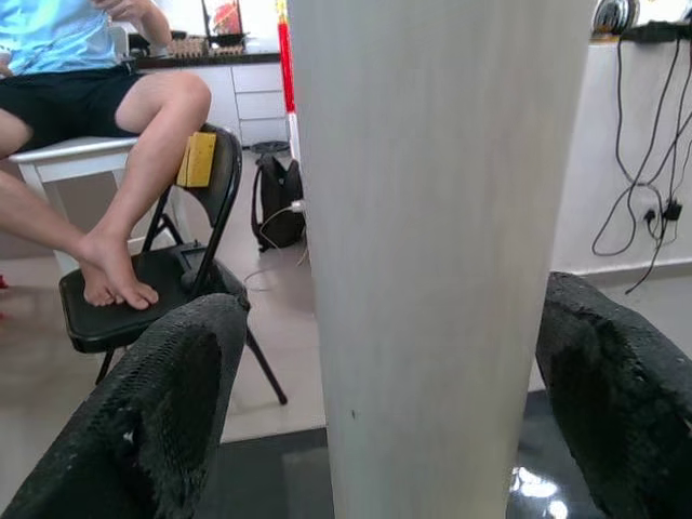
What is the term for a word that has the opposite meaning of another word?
An antonym
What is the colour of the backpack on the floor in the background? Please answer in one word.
Black
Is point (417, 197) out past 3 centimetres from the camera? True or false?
true
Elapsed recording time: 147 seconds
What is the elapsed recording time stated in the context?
147 seconds
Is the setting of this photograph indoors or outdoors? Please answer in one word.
Indoors
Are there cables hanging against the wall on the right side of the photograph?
Yes, there are.
